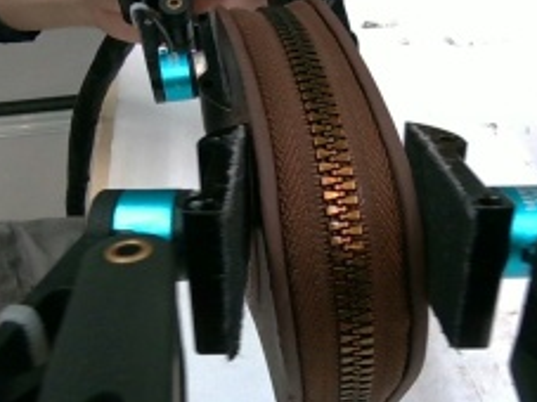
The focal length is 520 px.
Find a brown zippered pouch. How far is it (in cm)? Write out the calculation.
Pixel: (337, 287)
Opposite edges: (259, 228), (416, 210)
Size in the image = sqrt((416 - 259)^2 + (228 - 210)^2) = 158 px
Actual size: about 2.9 cm
Distance from the camera = focal length * actual size / size in the image = 520 * 2.9 / 158 = 9.5 cm
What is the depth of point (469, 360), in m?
0.23
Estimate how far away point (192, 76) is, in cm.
18.0
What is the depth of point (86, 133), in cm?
39.1
